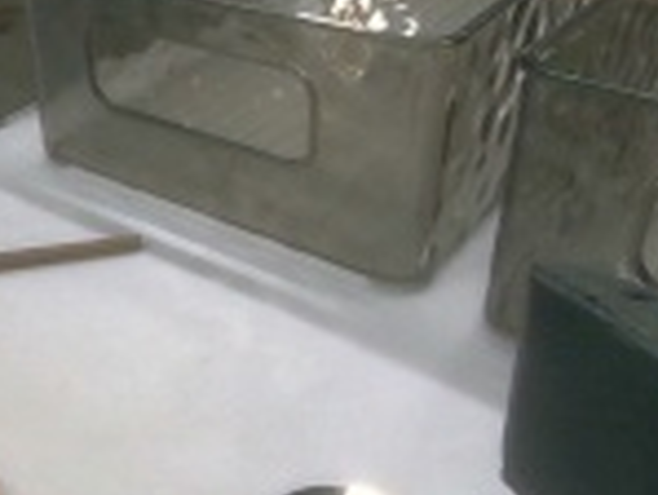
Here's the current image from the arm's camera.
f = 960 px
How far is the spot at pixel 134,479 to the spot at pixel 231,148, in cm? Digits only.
11.0
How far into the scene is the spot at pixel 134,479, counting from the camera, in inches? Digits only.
8.8
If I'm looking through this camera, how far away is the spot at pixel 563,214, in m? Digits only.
0.246
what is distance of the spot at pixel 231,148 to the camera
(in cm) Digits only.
29.2
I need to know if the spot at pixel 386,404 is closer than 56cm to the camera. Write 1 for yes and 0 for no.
1
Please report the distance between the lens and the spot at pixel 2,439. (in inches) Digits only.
9.0
